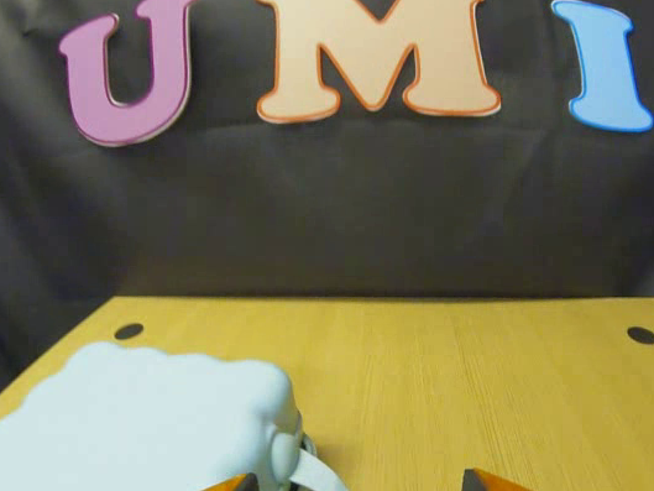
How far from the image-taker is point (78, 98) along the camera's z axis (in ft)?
1.827

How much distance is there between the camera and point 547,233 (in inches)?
22.82

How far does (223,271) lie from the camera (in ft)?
2.252

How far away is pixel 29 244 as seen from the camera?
68.4cm

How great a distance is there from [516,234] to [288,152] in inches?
15.19

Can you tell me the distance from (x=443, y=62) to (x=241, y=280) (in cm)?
52.2

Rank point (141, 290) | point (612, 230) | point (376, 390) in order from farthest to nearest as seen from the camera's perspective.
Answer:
point (141, 290), point (612, 230), point (376, 390)

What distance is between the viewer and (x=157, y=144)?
585 mm

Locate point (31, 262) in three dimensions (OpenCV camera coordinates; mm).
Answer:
(-655, 7, 700)

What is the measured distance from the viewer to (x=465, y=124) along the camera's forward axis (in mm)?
544

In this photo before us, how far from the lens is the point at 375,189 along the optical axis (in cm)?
59.4

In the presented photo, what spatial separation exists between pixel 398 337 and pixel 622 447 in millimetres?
356

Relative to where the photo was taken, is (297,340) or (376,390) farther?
(297,340)

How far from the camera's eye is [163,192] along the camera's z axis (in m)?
0.625

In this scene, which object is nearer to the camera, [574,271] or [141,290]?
[574,271]

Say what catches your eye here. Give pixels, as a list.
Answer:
- closed pale-blue suitcase (118,454)

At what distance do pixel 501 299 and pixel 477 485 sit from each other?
584 millimetres

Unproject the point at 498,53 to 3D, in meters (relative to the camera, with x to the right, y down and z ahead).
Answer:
(0.243, -0.342, 0.494)
